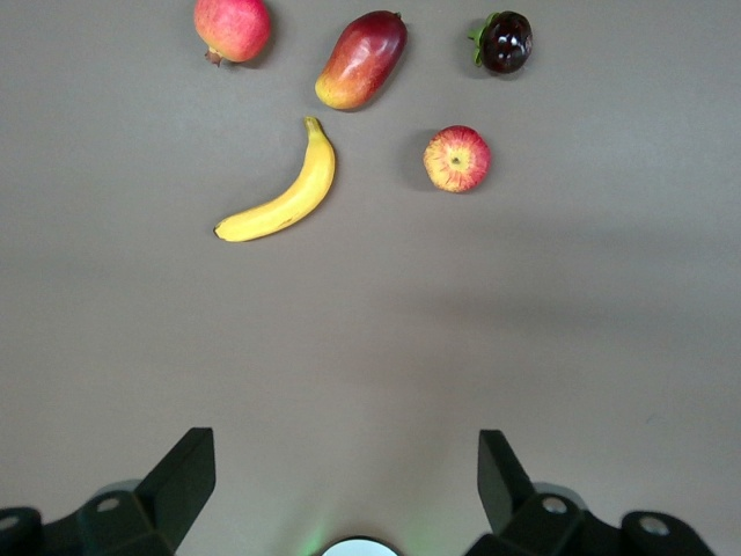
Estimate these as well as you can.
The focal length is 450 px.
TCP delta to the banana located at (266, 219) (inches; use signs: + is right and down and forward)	(-4.8, -4.2, +15.7)
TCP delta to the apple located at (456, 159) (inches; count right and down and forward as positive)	(+4.0, -6.7, +13.7)
